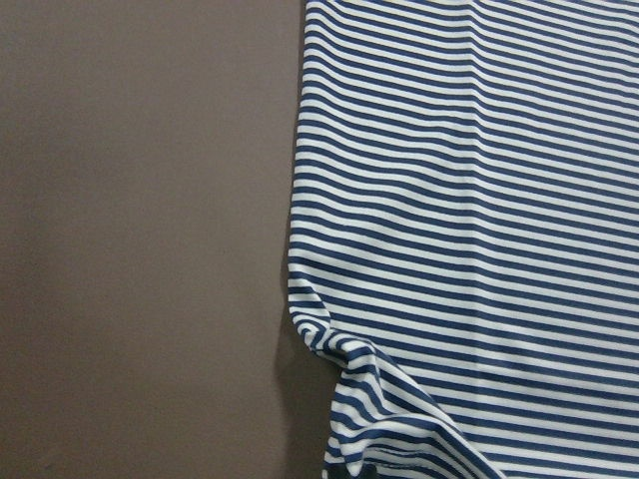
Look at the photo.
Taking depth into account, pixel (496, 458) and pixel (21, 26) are 0.273 meters apart.
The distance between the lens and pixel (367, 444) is 0.163 meters.
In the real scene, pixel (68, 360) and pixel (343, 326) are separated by 0.107 meters, point to point.
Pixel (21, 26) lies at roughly 0.202 meters from the camera.
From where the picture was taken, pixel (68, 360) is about 0.175 meters away.
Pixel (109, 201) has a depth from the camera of 0.191 meters.
